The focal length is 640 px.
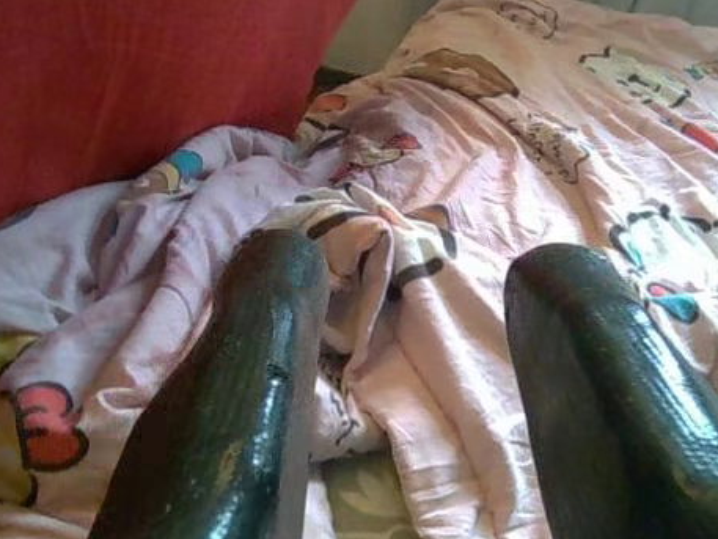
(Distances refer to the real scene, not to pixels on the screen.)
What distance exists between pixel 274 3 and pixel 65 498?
38.7 cm

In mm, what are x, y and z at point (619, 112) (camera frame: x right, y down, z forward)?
(355, -214, 840)

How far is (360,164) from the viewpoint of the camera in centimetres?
65.4

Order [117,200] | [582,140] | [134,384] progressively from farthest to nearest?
[582,140], [117,200], [134,384]

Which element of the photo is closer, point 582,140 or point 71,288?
point 71,288

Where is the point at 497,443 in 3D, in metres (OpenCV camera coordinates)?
(0.080, 0.102, 0.371)

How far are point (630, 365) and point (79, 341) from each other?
1.066 ft

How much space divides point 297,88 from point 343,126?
0.120m

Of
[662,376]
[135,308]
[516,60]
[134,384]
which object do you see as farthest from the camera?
[516,60]

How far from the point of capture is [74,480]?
0.283m

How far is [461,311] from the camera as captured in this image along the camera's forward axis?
0.416 meters

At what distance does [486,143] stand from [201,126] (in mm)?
329

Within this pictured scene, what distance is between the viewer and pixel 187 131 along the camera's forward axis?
0.531 meters

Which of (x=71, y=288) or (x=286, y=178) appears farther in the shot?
(x=286, y=178)

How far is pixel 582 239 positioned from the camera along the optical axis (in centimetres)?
59.0

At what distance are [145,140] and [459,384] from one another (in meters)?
0.298

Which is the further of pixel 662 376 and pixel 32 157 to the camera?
pixel 32 157

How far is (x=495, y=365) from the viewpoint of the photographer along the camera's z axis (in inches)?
16.09

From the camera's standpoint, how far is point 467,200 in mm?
599

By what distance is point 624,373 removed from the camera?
66mm

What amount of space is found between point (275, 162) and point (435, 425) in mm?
346

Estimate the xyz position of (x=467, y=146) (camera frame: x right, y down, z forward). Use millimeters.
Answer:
(121, -137, 699)

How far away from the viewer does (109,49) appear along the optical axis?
1.223 feet
